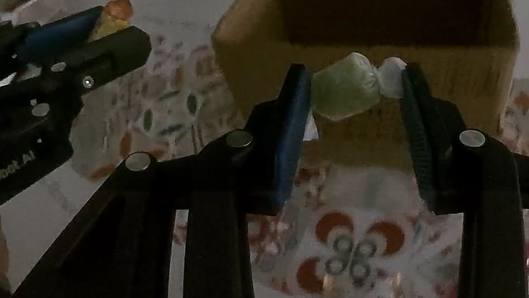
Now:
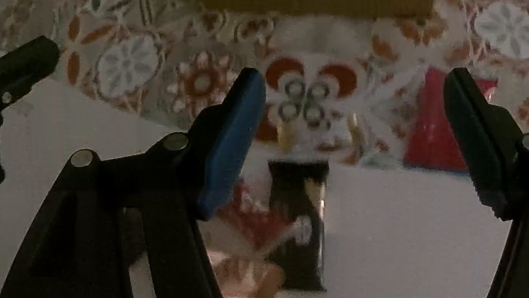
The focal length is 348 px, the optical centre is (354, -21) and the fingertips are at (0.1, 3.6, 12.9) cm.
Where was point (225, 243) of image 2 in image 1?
out of view
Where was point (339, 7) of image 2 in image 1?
[391, 161]
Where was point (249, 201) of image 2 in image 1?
out of view
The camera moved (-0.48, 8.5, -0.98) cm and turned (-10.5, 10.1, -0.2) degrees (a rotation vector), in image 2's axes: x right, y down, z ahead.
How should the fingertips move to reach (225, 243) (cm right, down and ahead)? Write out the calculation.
In image 1: out of view, so can't triangulate
Depth by eye ≈ 14.7 cm
Right of the camera ≈ -7.5 cm
Down from the camera ≈ 15.2 cm
Offset = (right, down, depth) − fingertips = (-7.5, 15.2, 14.7) − (0.1, 3.6, 12.9) = (-7.6, 11.6, 1.8) cm
Between the fingers? no
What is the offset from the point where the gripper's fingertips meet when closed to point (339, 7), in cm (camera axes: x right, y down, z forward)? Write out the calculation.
In image 1: (391, 161)
Lens distortion: too large to triangulate
Depth by eye ≈ 31.7 cm
Right of the camera = (x − centre x) × depth / focal length = (339 − 354) × 31.7 / 348 = -1.4 cm
Down from the camera = (y − centre y) × depth / focal length = (7 − (-21)) × 31.7 / 348 = 2.6 cm
Offset = (right, down, depth) − fingertips = (-1.4, 2.6, 31.7) − (0.1, 3.6, 12.9) = (-1.5, -1.0, 18.8) cm
Between the fingers? no
